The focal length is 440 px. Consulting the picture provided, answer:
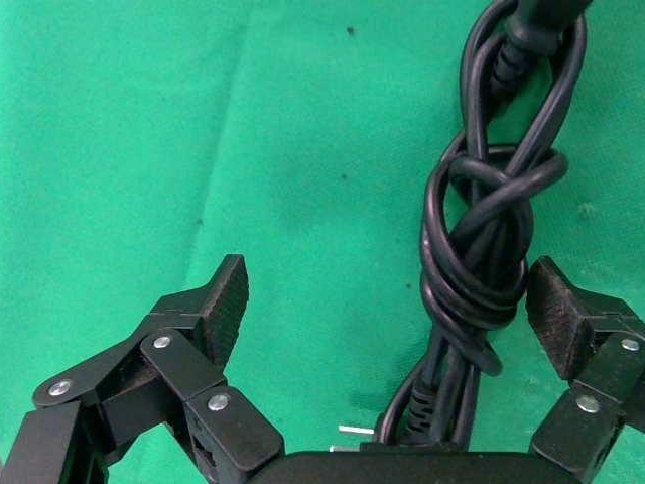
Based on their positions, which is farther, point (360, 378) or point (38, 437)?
point (360, 378)

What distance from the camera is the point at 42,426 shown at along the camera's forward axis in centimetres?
8.7

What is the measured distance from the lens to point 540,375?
0.166 m

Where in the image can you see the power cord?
(482, 252)

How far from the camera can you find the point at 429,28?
0.154 metres

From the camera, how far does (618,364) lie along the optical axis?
0.092 meters

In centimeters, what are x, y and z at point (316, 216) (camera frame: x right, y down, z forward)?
(-0.2, -1.1, 18.5)

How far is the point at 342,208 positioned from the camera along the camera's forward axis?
18.0cm

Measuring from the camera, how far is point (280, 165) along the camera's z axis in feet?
0.612

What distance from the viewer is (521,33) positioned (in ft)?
0.404

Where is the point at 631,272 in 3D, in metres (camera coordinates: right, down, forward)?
(0.110, 0.011, 0.147)

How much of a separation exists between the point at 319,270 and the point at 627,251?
0.118m

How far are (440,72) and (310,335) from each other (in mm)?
121

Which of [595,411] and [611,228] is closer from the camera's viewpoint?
[595,411]

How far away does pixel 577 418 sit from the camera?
0.253ft

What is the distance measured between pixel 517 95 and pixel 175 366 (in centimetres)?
13.5

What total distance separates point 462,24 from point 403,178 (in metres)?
0.058

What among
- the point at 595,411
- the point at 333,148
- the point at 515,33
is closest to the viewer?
the point at 595,411
